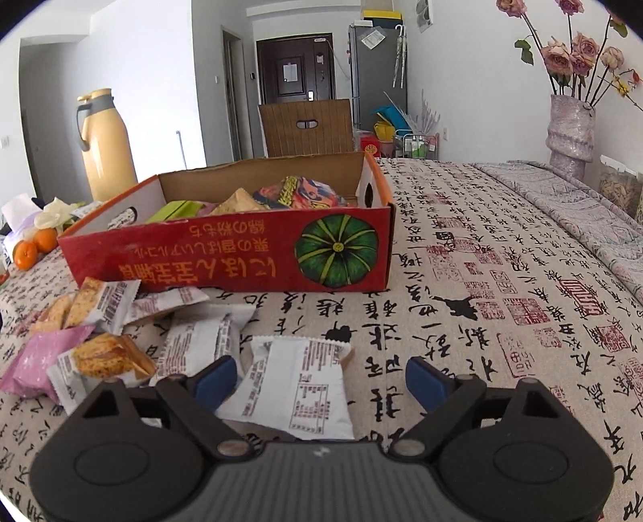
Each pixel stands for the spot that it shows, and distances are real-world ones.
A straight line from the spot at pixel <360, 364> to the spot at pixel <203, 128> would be 119 in long.
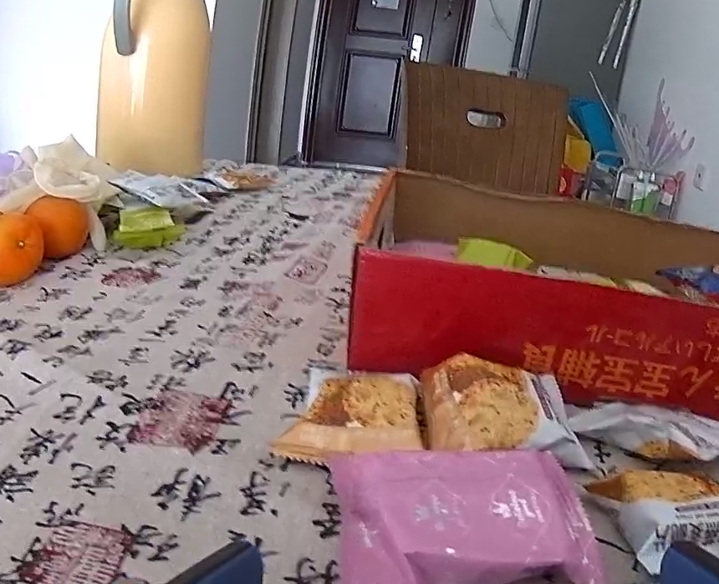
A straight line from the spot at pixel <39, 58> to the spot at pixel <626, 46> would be 118 in long.
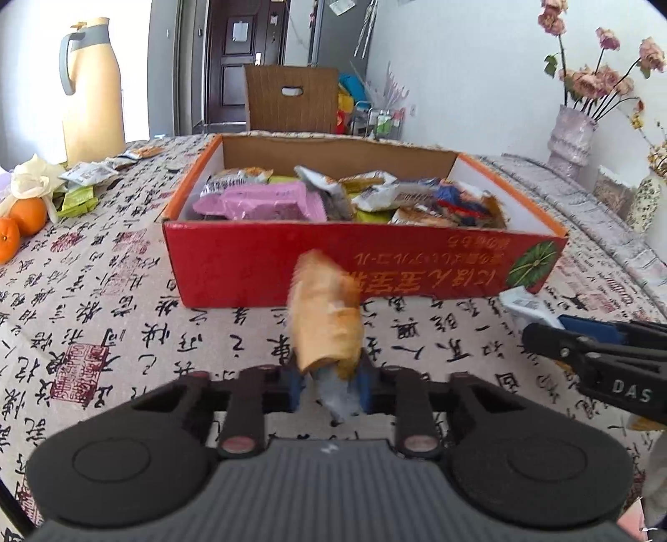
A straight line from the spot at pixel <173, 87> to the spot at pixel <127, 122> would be 36 in long.
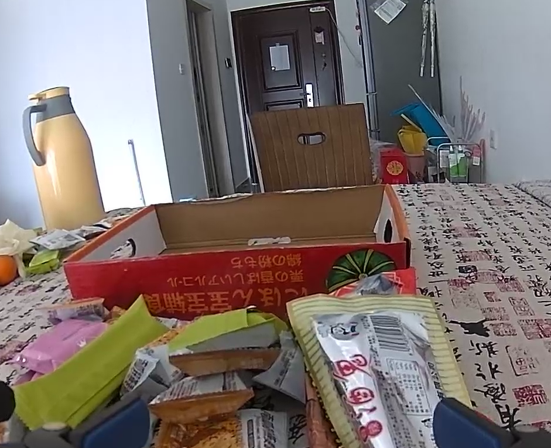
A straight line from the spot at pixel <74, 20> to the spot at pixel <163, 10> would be 27 in long.
